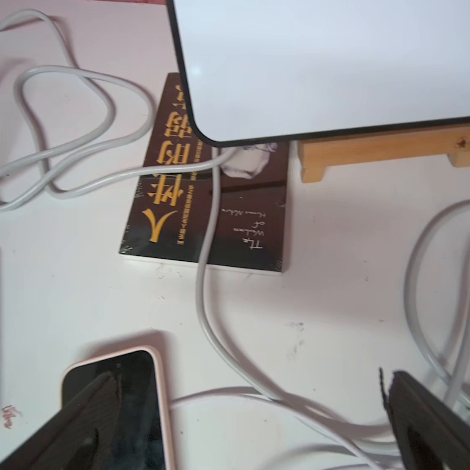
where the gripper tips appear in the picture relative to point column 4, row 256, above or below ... Below.
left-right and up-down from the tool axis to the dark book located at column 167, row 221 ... Left: 3.0 inches; down: 1.0 inches.
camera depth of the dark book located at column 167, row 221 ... 10.4 inches.
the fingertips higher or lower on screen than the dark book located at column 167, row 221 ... Lower.
